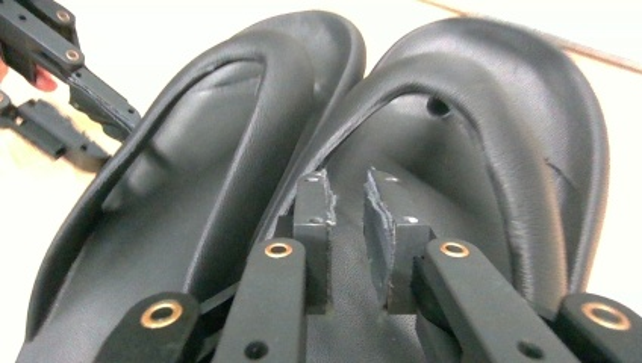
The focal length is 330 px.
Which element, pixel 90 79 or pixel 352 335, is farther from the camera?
pixel 90 79

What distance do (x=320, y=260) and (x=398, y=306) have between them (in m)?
0.023

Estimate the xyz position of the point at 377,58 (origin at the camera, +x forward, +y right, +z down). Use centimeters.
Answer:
(20.6, 3.7, -7.8)

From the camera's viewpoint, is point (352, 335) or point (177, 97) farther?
point (177, 97)

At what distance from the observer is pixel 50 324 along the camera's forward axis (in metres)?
0.146

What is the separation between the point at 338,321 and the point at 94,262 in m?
0.117

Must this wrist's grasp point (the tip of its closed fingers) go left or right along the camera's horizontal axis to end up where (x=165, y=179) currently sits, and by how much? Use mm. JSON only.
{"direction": "left", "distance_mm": 89}

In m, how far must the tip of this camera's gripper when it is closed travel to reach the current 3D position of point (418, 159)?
0.067

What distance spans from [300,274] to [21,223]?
24.8 centimetres

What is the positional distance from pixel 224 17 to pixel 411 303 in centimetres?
26.8

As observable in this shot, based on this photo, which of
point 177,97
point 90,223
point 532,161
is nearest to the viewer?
point 532,161

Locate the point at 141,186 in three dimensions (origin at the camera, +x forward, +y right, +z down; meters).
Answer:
(0.170, -0.092, 0.002)

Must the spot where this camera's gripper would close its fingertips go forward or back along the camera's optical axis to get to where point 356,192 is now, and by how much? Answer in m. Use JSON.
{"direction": "forward", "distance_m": 0.049}

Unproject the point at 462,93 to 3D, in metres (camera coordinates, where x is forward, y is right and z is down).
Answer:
(0.103, 0.045, -0.028)

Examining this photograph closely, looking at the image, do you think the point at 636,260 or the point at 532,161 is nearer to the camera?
the point at 532,161

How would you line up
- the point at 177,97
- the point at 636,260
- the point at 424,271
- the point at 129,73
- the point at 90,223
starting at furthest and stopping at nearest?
the point at 129,73
the point at 177,97
the point at 90,223
the point at 636,260
the point at 424,271

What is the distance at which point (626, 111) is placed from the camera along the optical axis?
0.501 ft

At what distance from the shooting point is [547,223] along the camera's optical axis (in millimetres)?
88

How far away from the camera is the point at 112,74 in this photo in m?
0.269

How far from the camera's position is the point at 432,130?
0.166m

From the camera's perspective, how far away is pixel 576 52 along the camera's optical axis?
6.76 inches

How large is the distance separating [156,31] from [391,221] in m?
0.294

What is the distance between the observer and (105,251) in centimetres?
15.6

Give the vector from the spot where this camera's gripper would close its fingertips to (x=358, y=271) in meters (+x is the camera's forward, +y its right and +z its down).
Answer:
(0.028, 0.008, 0.030)

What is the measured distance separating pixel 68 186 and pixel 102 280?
11.1 cm

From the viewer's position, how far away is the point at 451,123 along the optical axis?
0.164 metres

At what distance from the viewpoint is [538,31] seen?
0.585 feet
